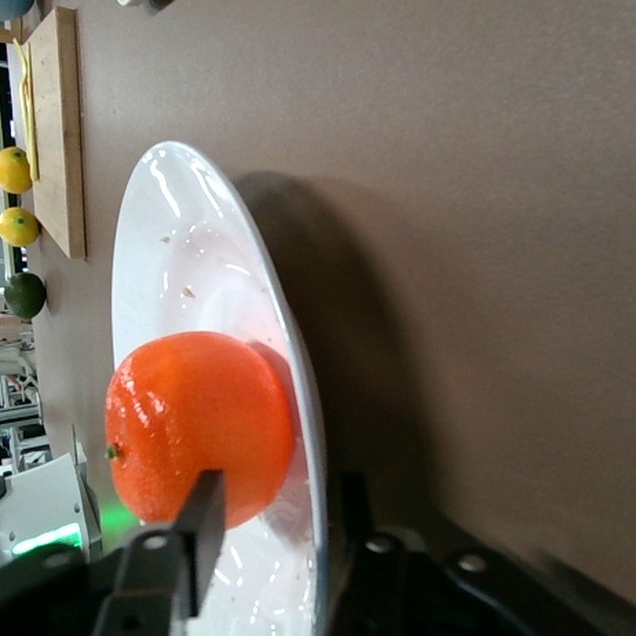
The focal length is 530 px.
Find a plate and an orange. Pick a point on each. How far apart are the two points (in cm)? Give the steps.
Plate: pixel (193, 269), depth: about 24.0 cm
Orange: pixel (196, 402), depth: about 16.4 cm
Gap across the image: about 5.0 cm
Depth gap = 24.0 - 16.4 = 7.6 cm
Straight-line distance = sqrt(gap across the image^2 + depth gap^2) = sqrt(5.0^2 + 7.6^2) = 9.1 cm
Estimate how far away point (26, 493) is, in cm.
66.9
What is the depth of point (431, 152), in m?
0.13
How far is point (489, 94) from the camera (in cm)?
11.5
